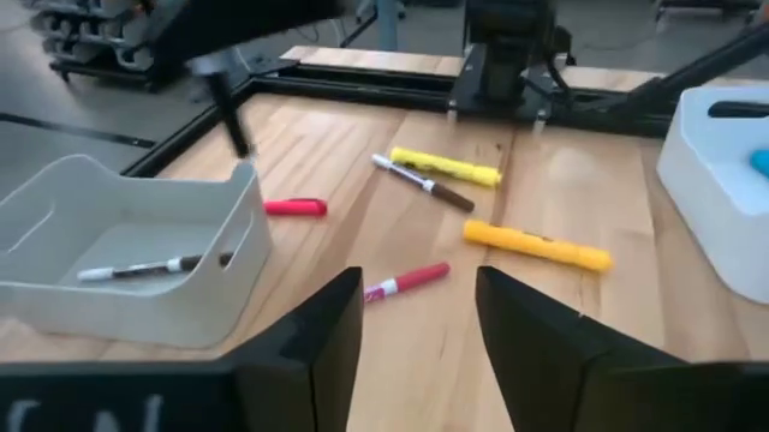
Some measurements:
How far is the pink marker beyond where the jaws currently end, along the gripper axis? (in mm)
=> About 187 millimetres.
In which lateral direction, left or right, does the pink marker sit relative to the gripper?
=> Right.
